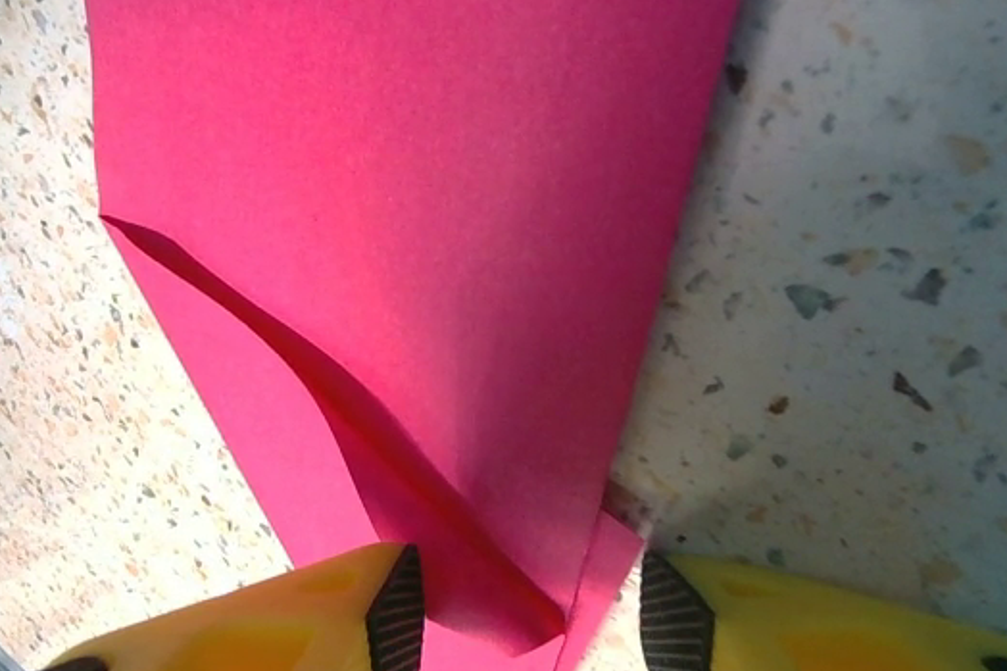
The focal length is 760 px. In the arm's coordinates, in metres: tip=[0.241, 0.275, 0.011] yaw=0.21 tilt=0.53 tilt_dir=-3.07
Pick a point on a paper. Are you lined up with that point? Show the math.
Paper: at (406, 66)
Where the gripper would land: (551, 563)
Error right in the picture ≈ -0.017 m
Error up in the picture ≈ 0.060 m
Picture right, in the arm's axes = (cos(yaw), sin(yaw)) = (cos(0.21), sin(0.21)) = (0.978, 0.208)
Picture up, in the arm's axes = (-sin(yaw), cos(yaw)) = (-0.208, 0.978)
Move = error right × picture right + error up × picture up = -0.017 × (0.978, 0.208) + 0.060 × (-0.208, 0.978) = (-0.029, 0.055) m
New position = tip + move = (0.241, 0.275) + (-0.029, 0.055) = (0.212, 0.330) m
Distance to move = √((-0.029)² + 0.055²) = 0.062 m
Lined up (within 0.02 m)? 0.062 ≥ 0.02, so no
